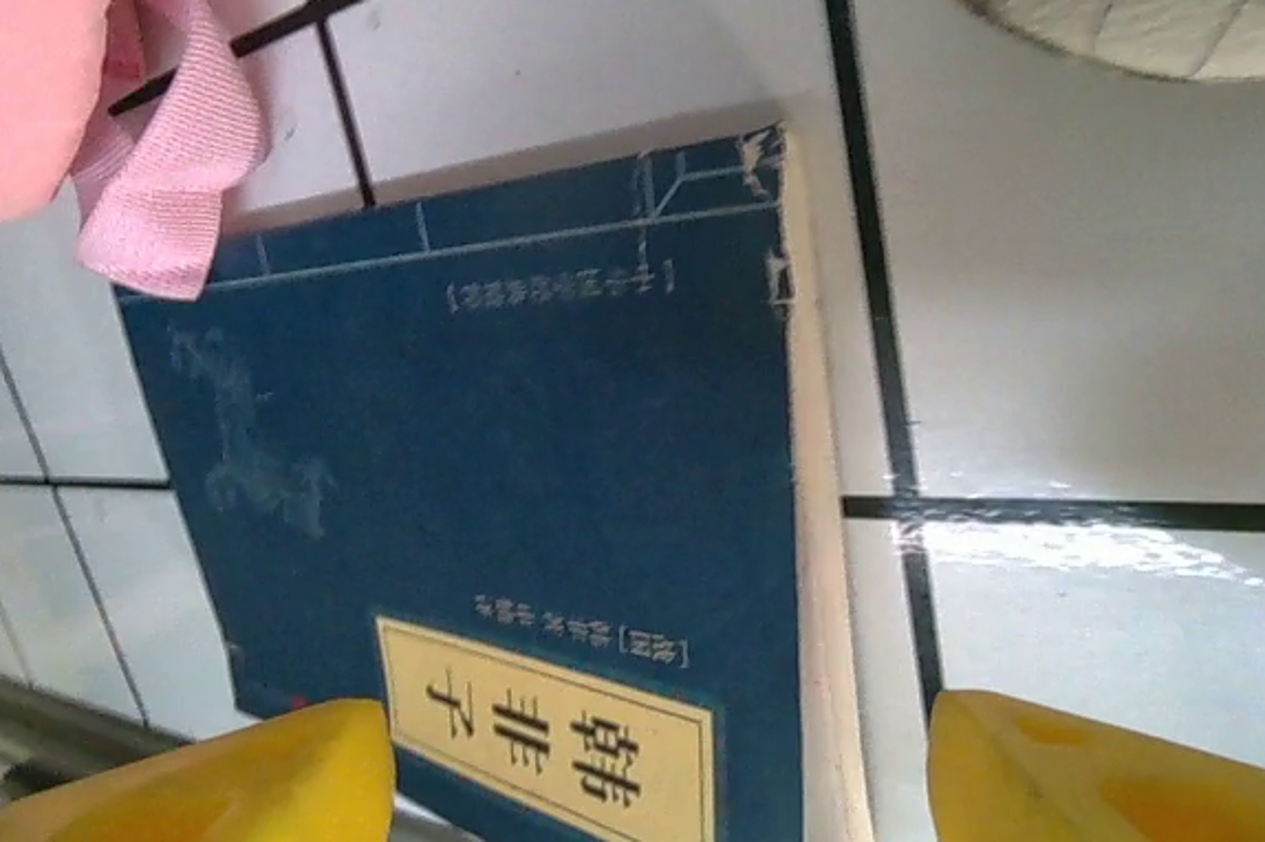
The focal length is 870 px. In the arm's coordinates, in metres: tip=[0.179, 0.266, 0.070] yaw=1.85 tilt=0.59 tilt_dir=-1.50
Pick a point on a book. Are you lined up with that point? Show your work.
Book: at (507, 611)
Where the gripper would land: (847, 533)
Error right in the picture ≈ -0.068 m
Error up in the picture ≈ -0.033 m
Picture right, in the arm's axes = (cos(yaw), sin(yaw)) = (cos(1.85), sin(1.85)) = (-0.276, 0.961)
Picture up, in the arm's axes = (-sin(yaw), cos(yaw)) = (-0.961, -0.276)
Move = error right × picture right + error up × picture up = -0.068 × (-0.276, 0.961) + (-0.033) × (-0.961, -0.276) = (0.050, -0.056) m
New position = tip + move = (0.179, 0.266) + (0.050, -0.056) = (0.229, 0.210) m
Length of the move = √(0.050² + (-0.056)²) = 0.075 m
Lined up (within 0.02 m)? 0.075 ≥ 0.02, so no
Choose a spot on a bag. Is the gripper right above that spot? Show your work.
Bag: at (155, 170)
Where the gripper would land: (847, 533)
Error right in the picture ≈ -0.135 m
Error up in the picture ≈ 0.054 m
Picture right, in the arm's axes = (cos(yaw), sin(yaw)) = (cos(1.85), sin(1.85)) = (-0.276, 0.961)
Picture up, in the arm's axes = (-sin(yaw), cos(yaw)) = (-0.961, -0.276)
Move = error right × picture right + error up × picture up = -0.135 × (-0.276, 0.961) + 0.054 × (-0.961, -0.276) = (-0.015, -0.145) m
New position = tip + move = (0.179, 0.266) + (-0.015, -0.145) = (0.164, 0.121) m
Length of the move = √((-0.015)² + (-0.145)²) = 0.146 m
Lined up (within 0.02 m)? 0.146 ≥ 0.02, so no
